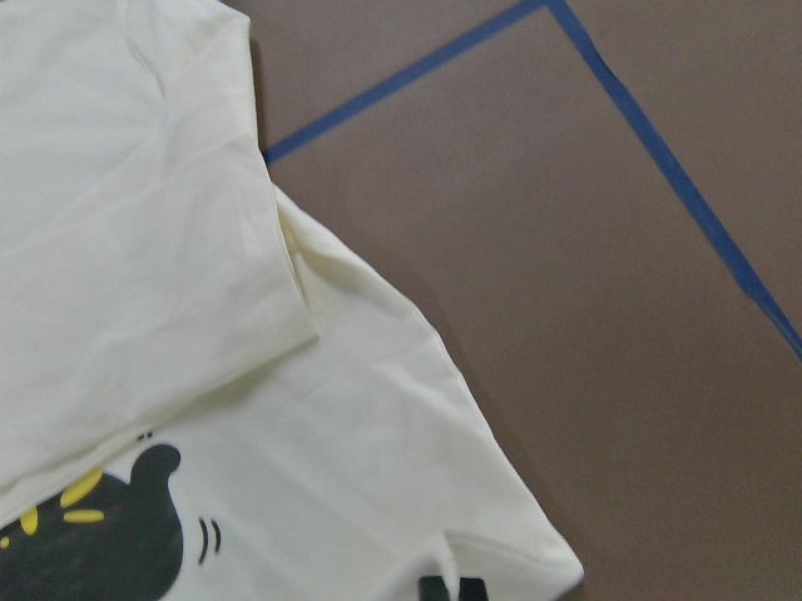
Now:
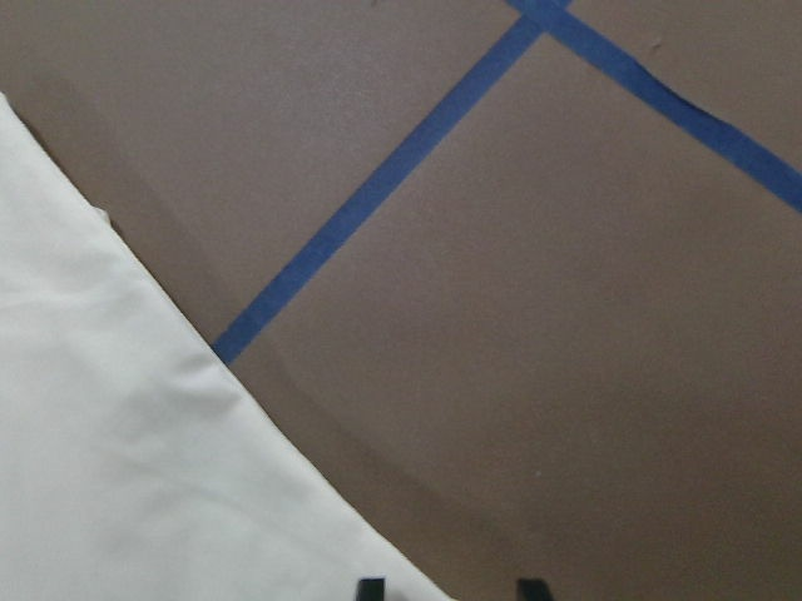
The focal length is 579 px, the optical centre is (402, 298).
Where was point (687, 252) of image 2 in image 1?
[576, 148]
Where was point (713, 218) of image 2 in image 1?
[597, 135]
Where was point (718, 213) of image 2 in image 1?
[601, 133]
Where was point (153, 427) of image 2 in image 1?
[256, 151]
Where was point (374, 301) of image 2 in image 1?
[398, 126]
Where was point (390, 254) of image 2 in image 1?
[416, 104]
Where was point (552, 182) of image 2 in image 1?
[519, 90]
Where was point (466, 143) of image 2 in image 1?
[481, 55]
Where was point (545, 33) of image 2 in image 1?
[548, 6]
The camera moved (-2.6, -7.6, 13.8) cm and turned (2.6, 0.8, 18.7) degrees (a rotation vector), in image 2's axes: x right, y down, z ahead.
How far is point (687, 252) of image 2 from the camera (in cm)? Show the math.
In image 1: (576, 148)
Lens distortion: small
Without the rotation = (576, 148) rotated by (-2.6, -0.8, -18.7) degrees = (513, 130)
Disparity in x = 513 - 687 = -174 px
Pixels from centre = 513 - 402 = 111 px
Depth = (focal length * move right - pixels from centre * move ahead) / disparity = (579 * (-2.6) - 111 * 13.8) / (-174) = (-1505.4 - 1531.8) / (-174) = -3037.2 / (-174) = 17.5 cm
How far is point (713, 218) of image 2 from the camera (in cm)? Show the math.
In image 1: (597, 135)
Lens distortion: small
Without the rotation = (597, 135) rotated by (-2.6, -0.8, -18.7) degrees = (528, 112)
Disparity in x = 528 - 713 = -185 px
Pixels from centre = 528 - 402 = 126 px
Depth = (focal length * move right - pixels from centre * move ahead) / disparity = (579 * (-2.6) - 126 * 13.8) / (-185) = (-1505.4 - 1738.8) / (-185) = -3244.2 / (-185) = 17.5 cm
